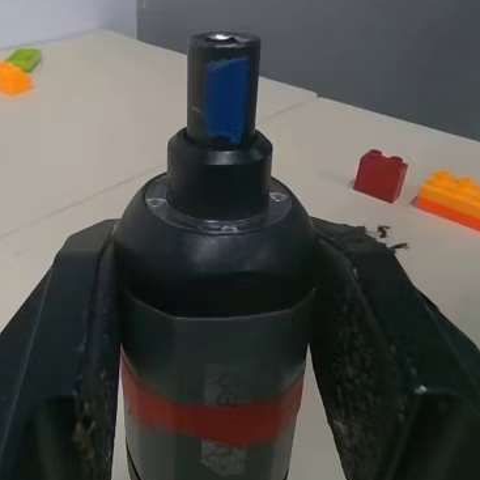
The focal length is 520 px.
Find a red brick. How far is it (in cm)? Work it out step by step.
Position in the image: (382, 173)
Opposite edges: (358, 168), (403, 183)
Size in the image = √((403 − 358)² + (183 − 168)²) = 47 px
Actual size ≈ 3.3 cm
Depth = focal length × actual size / size in the image = 520 × 3.3 / 47 = 36.5 cm
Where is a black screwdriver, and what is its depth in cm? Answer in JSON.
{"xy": [216, 264], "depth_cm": 7.2}
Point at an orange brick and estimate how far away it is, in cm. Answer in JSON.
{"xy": [470, 200], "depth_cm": 34.6}
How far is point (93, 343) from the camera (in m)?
0.063
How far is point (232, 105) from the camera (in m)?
0.072
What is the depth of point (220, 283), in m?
0.072
